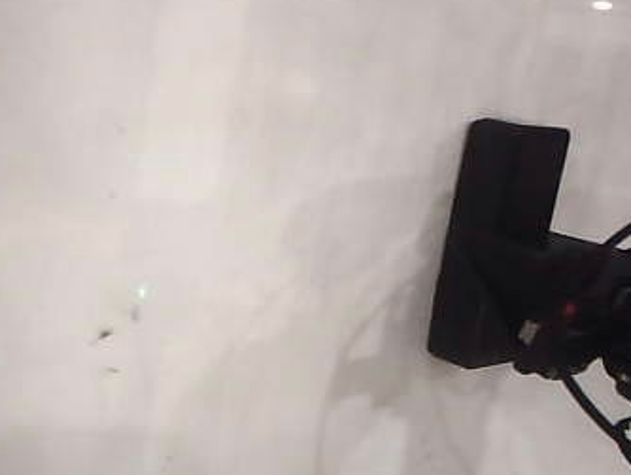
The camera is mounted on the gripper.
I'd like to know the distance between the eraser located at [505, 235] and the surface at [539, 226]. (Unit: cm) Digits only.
2.0
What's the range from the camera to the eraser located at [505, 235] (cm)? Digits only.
41.3
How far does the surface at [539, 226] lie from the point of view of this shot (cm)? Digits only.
42.2
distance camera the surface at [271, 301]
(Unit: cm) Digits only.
36.2
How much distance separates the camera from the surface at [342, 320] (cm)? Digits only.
39.4
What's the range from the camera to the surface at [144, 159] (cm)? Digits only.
30.4
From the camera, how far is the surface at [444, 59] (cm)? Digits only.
38.9
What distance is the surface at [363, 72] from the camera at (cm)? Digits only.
36.1
